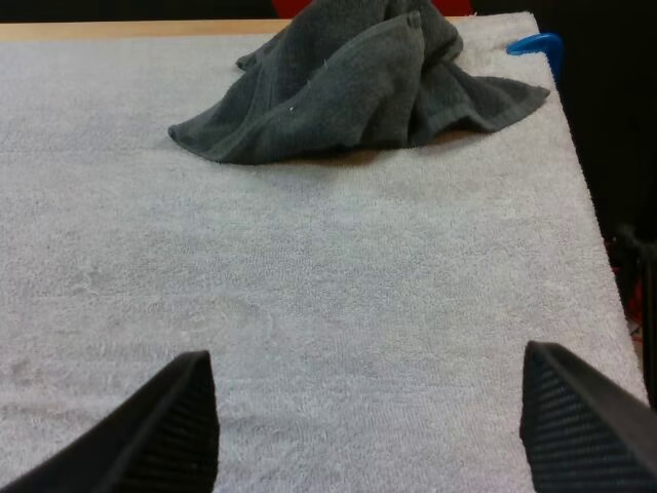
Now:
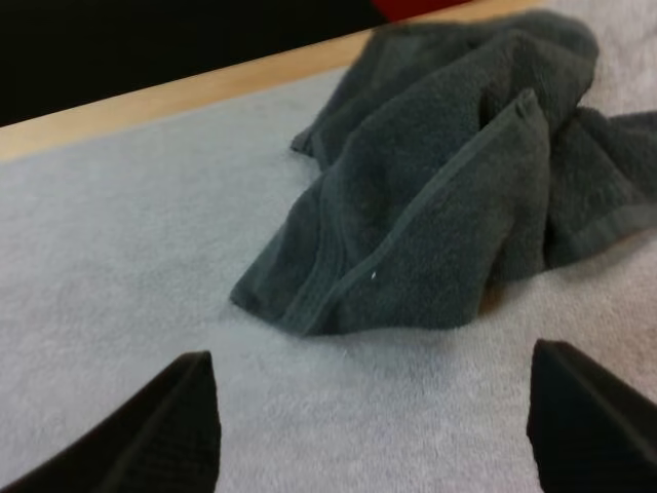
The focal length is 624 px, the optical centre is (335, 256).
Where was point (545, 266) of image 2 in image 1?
[407, 140]
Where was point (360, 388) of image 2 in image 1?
[261, 193]
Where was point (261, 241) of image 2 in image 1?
[199, 111]
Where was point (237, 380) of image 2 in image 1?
[161, 182]
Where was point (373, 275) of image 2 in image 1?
[291, 109]
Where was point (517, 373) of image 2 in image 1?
[377, 194]
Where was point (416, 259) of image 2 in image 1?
[325, 95]
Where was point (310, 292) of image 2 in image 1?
[235, 134]
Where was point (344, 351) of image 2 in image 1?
[253, 173]
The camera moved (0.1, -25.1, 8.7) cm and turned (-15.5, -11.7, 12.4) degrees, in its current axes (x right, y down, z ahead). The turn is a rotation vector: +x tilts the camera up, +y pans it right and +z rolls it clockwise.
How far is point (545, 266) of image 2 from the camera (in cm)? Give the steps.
In image 1: (407, 140)
Lens distortion: small
With the camera's turn undone = (407, 140) rotated by (15.5, 11.7, -12.4) degrees = (504, -88)
Disparity in y = -88 - 266 = -354 px
Pixels from centre = -88 - 256 = -344 px
Depth = (focal length × move down - pixels from centre × move ahead) / disparity = (624 × (-25.1) - (-344) × 8.7) / (-354) = (-15662.4 - (-2992.8)) / (-354) = -12669.6 / (-354) = 35.8 cm
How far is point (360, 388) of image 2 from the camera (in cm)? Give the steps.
In image 1: (261, 193)
Lens distortion: small
With the camera's turn undone = (261, 193) rotated by (15.5, 11.7, -12.4) degrees = (356, 20)
Disparity in y = 20 - 388 = -368 px
Pixels from centre = 20 - 256 = -236 px
Depth = (focal length × move down - pixels from centre × move ahead) / disparity = (624 × (-25.1) - (-236) × 8.7) / (-368) = (-15662.4 - (-2053.2)) / (-368) = -13609.2 / (-368) = 37.0 cm
